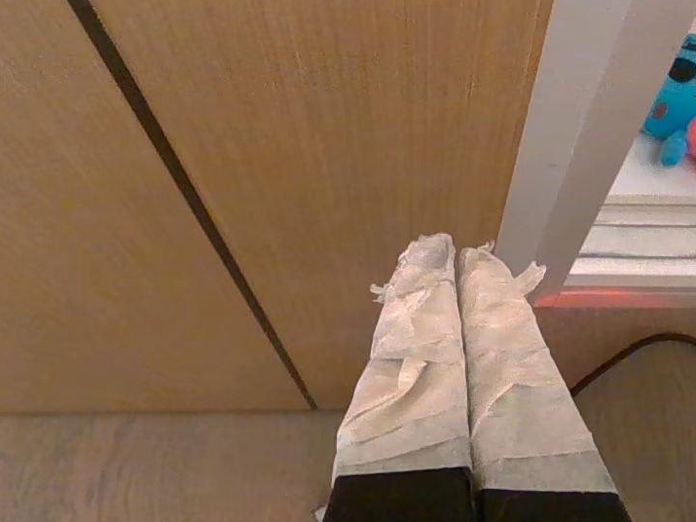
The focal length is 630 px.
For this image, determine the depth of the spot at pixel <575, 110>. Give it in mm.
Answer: 431 millimetres
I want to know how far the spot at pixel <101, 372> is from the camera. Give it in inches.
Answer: 23 inches
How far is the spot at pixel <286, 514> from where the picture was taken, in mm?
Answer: 673 millimetres
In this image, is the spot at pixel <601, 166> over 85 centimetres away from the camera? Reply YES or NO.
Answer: NO
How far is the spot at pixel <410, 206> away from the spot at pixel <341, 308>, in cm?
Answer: 14 centimetres
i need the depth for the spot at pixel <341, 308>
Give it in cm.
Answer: 44 centimetres
